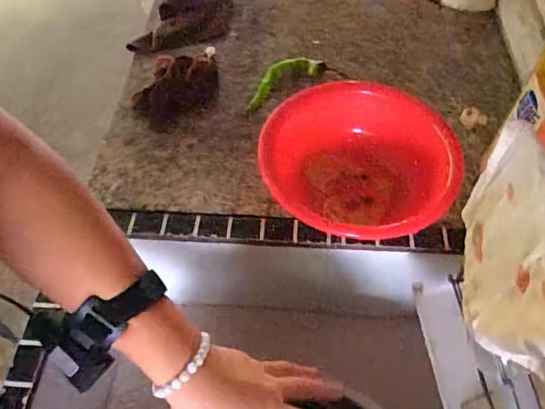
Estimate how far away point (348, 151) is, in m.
0.558
